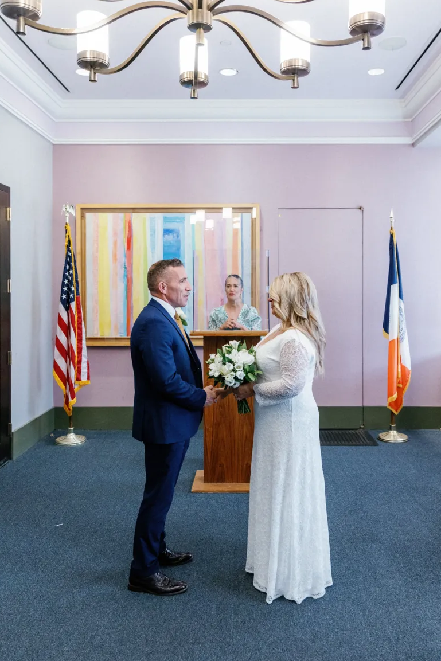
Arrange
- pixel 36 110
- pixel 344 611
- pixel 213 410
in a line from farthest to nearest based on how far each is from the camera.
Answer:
pixel 36 110, pixel 213 410, pixel 344 611

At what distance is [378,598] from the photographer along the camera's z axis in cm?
268

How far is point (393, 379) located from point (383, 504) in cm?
188

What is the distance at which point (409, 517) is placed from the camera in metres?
3.65

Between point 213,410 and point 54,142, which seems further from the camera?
point 54,142

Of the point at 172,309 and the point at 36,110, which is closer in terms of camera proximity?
the point at 172,309

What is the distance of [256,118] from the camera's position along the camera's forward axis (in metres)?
5.90

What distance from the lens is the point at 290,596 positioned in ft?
8.65

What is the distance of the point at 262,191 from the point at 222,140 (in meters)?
0.69

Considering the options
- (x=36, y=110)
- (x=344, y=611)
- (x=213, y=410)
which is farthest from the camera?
(x=36, y=110)

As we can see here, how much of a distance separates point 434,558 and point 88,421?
4.02 m

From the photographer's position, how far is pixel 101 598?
2.70 metres

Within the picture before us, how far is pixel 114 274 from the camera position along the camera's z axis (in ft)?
19.7

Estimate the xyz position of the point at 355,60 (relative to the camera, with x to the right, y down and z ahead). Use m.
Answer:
(1.18, -2.36, 4.81)

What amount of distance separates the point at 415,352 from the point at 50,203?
4.30m

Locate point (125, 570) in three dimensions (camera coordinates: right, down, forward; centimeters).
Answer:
(-51, 130, 298)

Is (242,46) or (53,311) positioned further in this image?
(53,311)

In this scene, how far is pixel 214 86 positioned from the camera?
5429 mm

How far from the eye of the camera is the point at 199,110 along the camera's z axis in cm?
588

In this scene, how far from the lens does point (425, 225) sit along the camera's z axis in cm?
597

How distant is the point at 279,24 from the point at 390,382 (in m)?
3.98

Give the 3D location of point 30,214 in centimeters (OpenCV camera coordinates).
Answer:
(-187, -114, 542)

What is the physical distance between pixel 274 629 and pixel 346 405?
12.7ft
